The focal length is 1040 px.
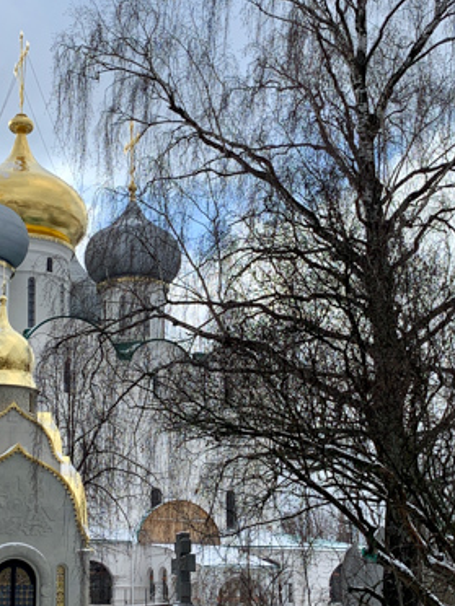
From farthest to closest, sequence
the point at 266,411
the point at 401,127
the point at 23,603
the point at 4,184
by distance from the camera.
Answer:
1. the point at 4,184
2. the point at 23,603
3. the point at 401,127
4. the point at 266,411

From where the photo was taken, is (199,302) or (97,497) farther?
(97,497)

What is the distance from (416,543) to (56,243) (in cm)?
4032

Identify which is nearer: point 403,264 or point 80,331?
point 403,264

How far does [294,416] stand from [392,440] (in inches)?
21.8

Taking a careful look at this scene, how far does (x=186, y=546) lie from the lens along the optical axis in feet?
59.8

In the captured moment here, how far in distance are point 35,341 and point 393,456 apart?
116ft

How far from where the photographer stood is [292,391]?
6292 millimetres

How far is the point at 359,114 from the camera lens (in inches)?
342

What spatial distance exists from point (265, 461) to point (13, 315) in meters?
38.1

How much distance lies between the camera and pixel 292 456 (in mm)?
5880

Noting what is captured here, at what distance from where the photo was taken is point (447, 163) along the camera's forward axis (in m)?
8.51

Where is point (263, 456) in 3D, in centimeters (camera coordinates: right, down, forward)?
(23, 98, 657)

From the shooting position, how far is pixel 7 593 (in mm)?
26336

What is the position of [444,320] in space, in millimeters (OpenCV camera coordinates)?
(1313, 107, 6358)

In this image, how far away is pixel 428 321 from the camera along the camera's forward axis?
5.99 meters

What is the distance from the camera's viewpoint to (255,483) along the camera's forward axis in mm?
8463

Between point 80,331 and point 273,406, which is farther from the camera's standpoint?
point 80,331

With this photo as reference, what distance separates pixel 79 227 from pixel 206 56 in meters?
36.5

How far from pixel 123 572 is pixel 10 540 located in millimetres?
16214

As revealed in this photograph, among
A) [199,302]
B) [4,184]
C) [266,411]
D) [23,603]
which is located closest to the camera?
[266,411]

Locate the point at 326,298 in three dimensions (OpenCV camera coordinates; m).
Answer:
(0.62, -0.02, 6.58)

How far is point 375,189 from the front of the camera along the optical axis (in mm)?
7653
